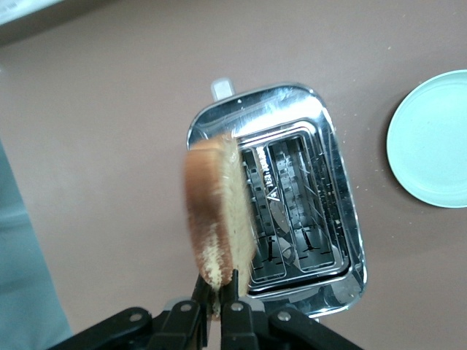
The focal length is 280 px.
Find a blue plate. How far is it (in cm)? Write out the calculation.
Position in the image: (427, 134)
Edge pixels: (426, 81), (426, 202)
Span in pixels = 202 - 81 = 121 px
True span ≈ 17.9 cm
Depth = focal length * true span / span in pixels = 280 * 17.9 / 121 = 41.4 cm
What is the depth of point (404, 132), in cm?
42.6
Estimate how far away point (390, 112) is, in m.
0.43
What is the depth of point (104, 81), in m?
0.48
